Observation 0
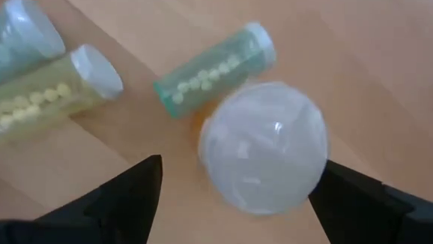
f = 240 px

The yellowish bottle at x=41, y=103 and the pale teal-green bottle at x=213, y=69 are 84 mm apart.
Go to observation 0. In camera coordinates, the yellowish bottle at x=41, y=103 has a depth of 110 mm.
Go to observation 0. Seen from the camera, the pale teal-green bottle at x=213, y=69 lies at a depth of 131 mm.
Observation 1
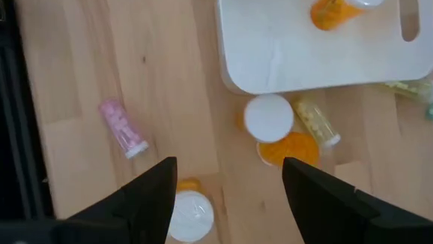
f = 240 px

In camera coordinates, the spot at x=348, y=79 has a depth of 219 mm.
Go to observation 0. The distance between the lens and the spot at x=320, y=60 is 160 mm.
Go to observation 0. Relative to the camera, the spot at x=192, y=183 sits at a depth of 147 mm.
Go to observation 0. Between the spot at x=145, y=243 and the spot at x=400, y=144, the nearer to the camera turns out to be the spot at x=145, y=243.
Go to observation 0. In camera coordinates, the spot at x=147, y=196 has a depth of 87 mm.
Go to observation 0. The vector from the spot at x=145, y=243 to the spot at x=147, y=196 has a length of 17 mm.
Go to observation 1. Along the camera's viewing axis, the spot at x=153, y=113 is 273 mm out.
